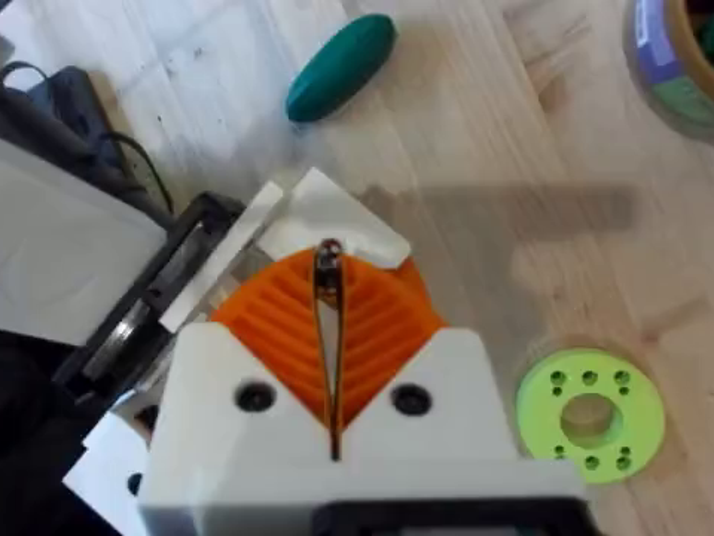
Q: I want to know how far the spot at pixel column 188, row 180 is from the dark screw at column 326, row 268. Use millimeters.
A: 277 millimeters
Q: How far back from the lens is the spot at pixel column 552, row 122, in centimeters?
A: It's 37.0 centimeters away.
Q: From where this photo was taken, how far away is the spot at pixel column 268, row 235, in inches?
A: 8.5 inches from the camera.
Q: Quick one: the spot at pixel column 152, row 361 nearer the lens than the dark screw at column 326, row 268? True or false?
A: false
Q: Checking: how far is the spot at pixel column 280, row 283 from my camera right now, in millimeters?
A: The camera is 154 millimeters from the spot at pixel column 280, row 283.
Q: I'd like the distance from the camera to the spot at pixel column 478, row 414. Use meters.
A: The spot at pixel column 478, row 414 sits about 0.113 meters away.
